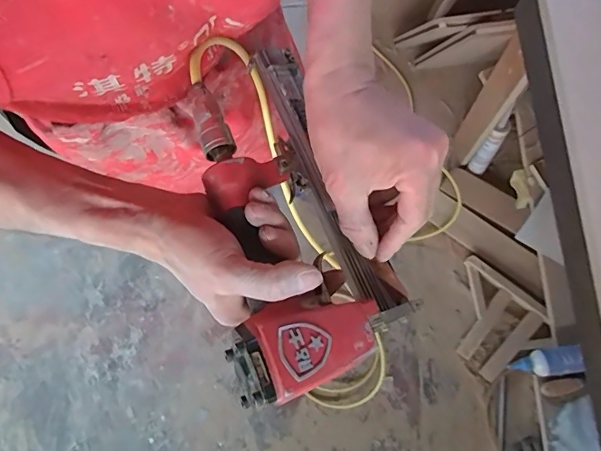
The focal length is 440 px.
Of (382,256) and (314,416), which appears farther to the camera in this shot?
(314,416)

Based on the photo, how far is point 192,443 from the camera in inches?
45.99

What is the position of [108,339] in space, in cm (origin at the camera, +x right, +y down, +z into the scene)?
(-56.2, 33.2, 125.6)

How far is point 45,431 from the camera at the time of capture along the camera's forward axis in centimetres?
121.7

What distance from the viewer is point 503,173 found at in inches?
49.48

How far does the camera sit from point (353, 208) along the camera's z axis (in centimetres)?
30.3

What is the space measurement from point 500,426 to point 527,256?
0.422 m

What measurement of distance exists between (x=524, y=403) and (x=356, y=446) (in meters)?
0.425

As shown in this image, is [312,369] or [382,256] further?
[382,256]

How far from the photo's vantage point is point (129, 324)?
4.128 ft

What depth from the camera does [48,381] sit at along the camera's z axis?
1.254 meters

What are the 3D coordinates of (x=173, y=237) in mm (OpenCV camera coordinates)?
(-82, 8, 281)

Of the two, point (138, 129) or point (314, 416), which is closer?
point (138, 129)

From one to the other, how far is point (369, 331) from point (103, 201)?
207mm

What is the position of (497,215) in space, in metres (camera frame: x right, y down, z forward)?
(0.513, -0.027, 1.163)

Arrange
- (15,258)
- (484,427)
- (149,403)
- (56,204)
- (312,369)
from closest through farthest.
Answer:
(312,369) → (56,204) → (484,427) → (149,403) → (15,258)

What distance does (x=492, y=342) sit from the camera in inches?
44.72

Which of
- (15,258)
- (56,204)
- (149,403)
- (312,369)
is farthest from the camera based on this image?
(15,258)

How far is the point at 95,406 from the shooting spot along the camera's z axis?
4.012 ft

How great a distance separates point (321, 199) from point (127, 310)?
109.7cm

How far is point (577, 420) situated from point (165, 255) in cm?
93.0

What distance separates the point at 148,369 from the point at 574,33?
1.212m

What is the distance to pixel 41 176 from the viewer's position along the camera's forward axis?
0.309 m
